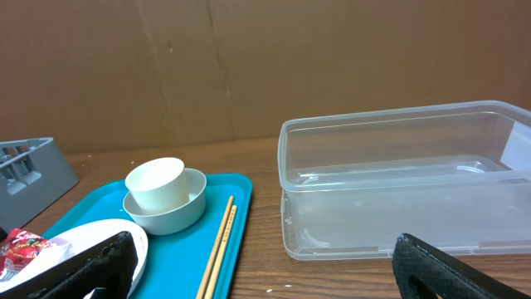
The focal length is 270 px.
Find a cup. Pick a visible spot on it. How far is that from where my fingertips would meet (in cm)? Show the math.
Where the fingertips would meet: pixel (262, 247), depth: about 9.5 cm
Cup: pixel (155, 181), depth: about 36.9 cm
Ahead = object depth - fingertip depth = 36.9 - 9.5 = 27.4 cm
Right of the fingertips: about -14.7 cm
Down from the fingertips: about 1.1 cm
Total distance = sqrt(ahead^2 + right^2 + down^2) = sqrt(27.4^2 + (-14.7)^2 + 1.1^2) = 31.1 cm
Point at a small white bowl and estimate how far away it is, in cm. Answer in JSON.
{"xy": [168, 223], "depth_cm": 36.2}
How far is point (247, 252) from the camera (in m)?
0.337
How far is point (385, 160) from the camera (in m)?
0.449
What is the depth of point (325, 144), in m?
0.438
